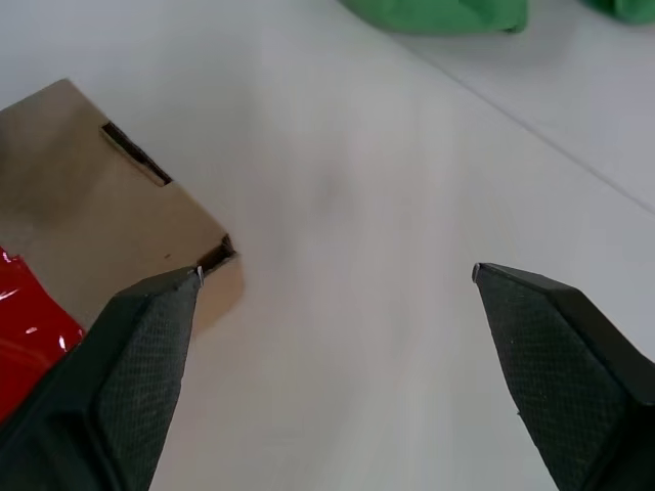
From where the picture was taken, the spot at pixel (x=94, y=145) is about 0.141 meters away.
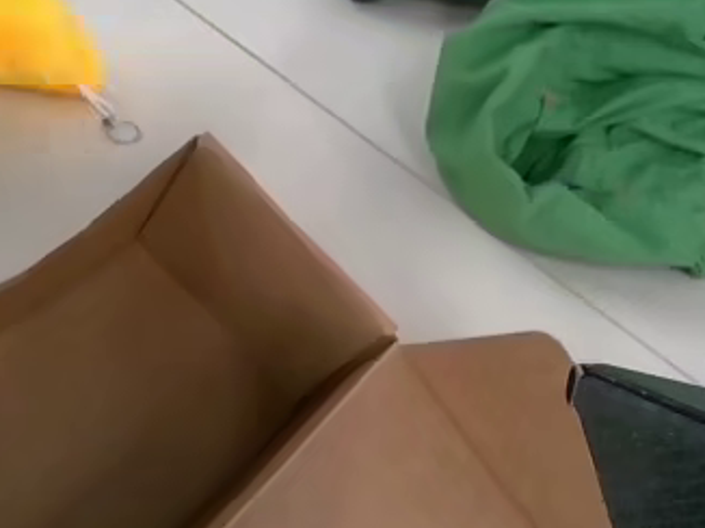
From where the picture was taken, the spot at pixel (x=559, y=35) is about 0.430 meters away.
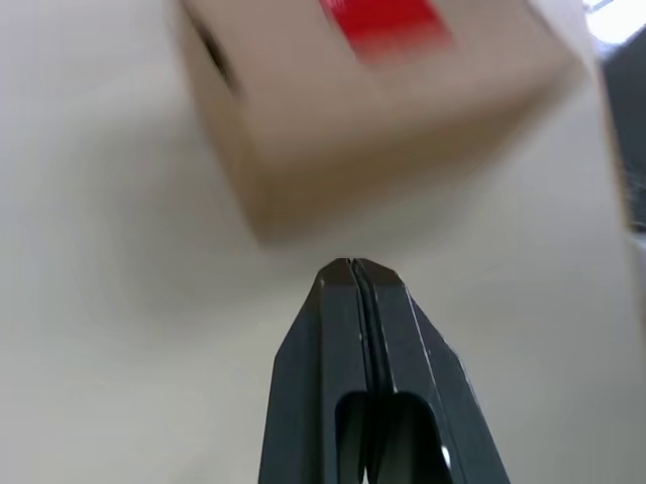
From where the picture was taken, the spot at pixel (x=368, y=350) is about 0.063 meters away.
